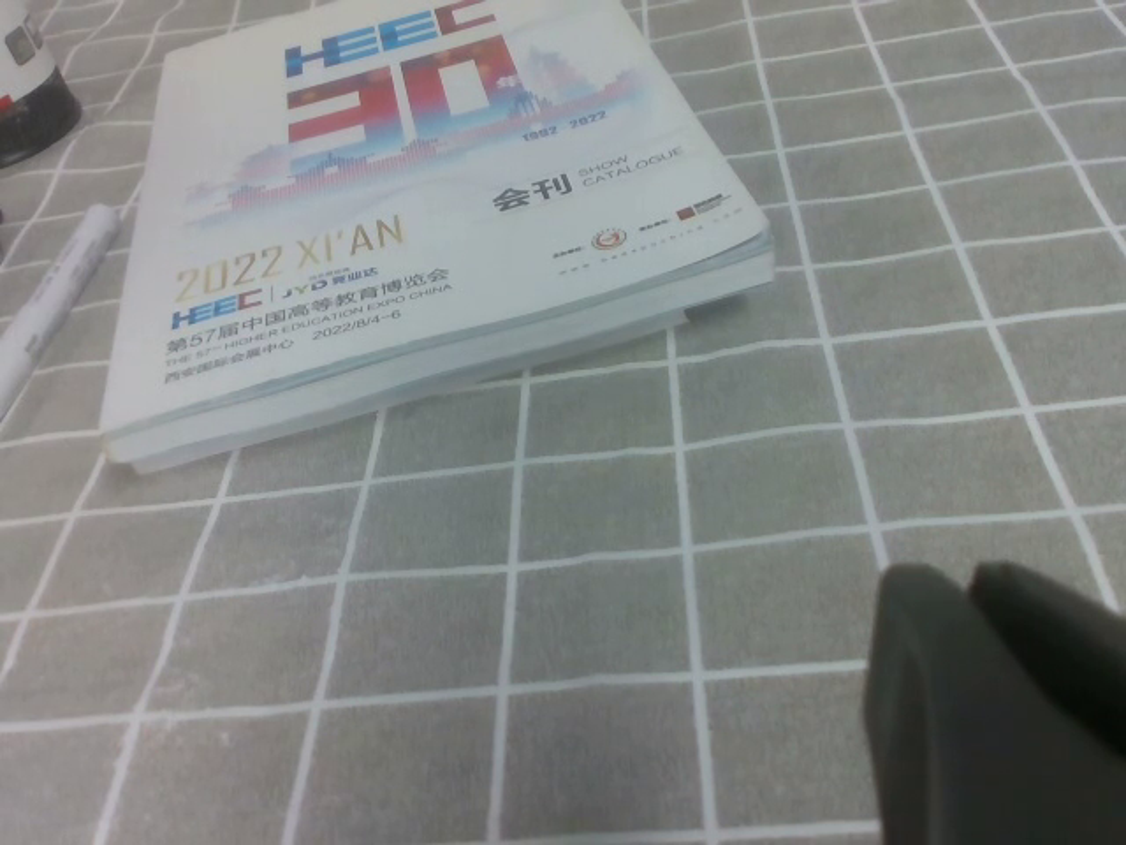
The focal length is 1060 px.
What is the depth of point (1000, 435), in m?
0.276
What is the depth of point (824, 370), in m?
0.308
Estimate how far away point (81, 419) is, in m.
0.363
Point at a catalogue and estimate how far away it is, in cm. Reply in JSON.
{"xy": [424, 194], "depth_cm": 36.9}
